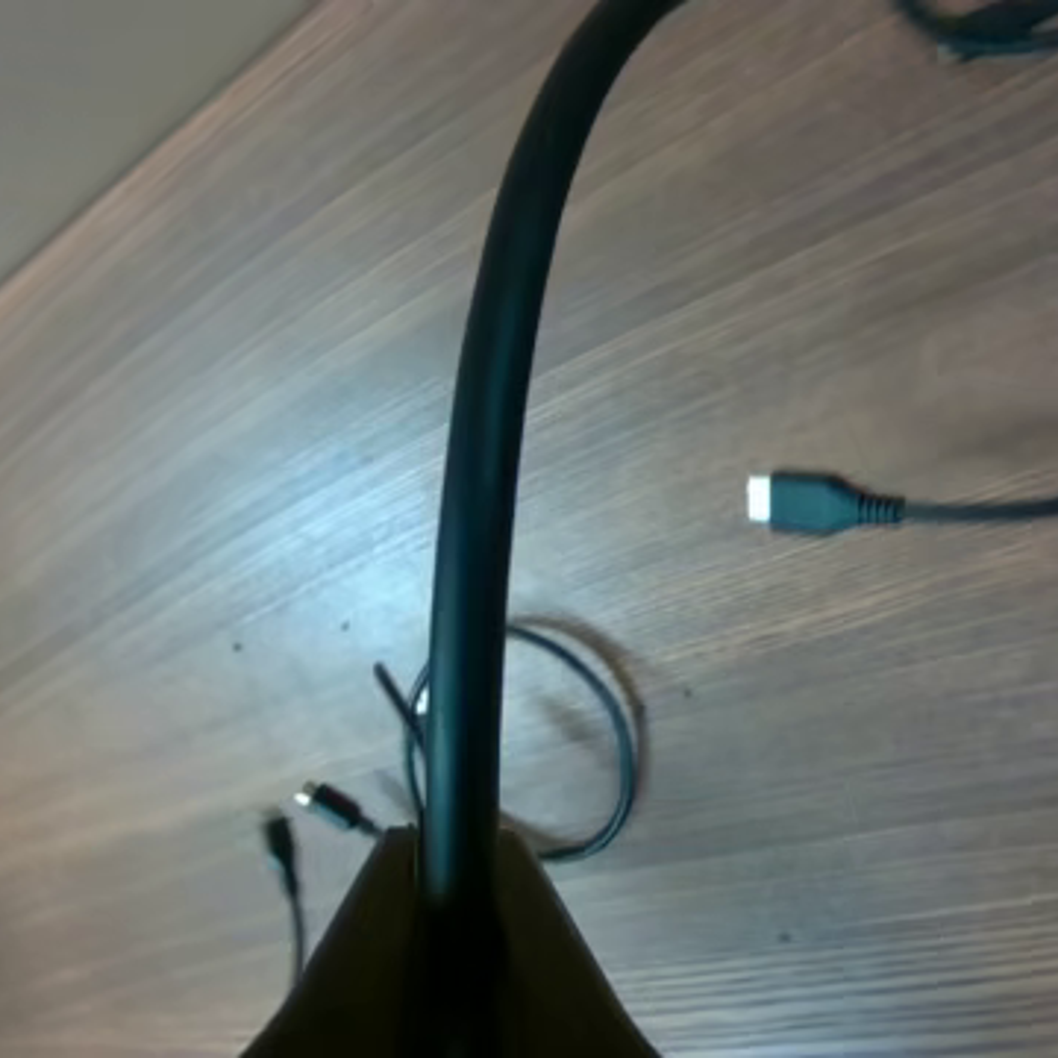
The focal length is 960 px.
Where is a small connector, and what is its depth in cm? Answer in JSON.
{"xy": [809, 504], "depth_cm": 39.5}
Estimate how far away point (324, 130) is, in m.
0.505
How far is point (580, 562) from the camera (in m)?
0.450
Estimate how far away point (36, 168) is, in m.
0.553
